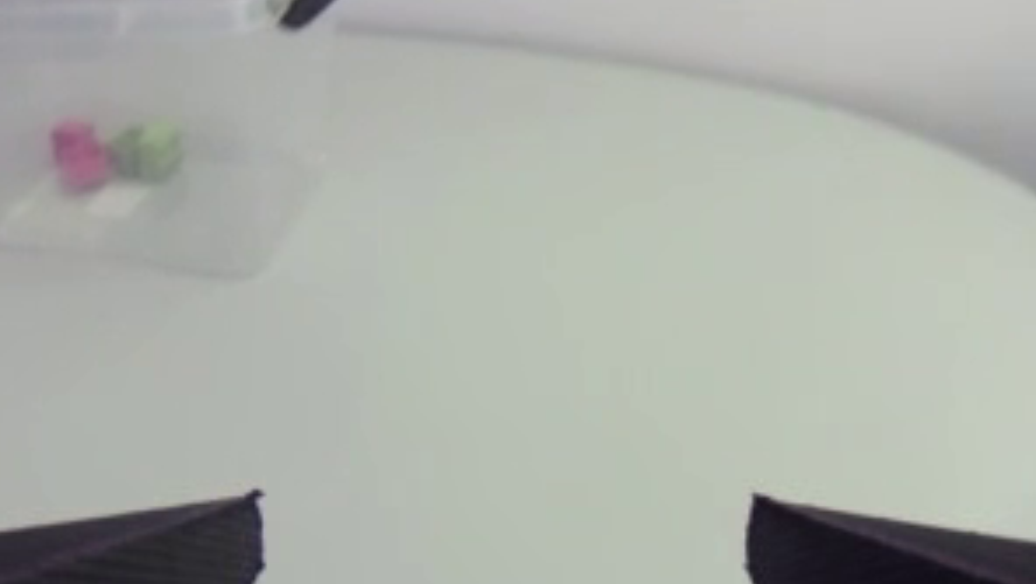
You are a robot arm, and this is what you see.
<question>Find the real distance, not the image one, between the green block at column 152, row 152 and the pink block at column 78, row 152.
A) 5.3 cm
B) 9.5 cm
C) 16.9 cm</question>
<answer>A</answer>
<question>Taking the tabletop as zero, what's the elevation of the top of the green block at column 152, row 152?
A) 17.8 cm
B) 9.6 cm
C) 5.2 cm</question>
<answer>B</answer>
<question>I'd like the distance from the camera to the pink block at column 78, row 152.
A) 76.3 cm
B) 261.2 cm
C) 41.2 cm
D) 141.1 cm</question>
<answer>C</answer>
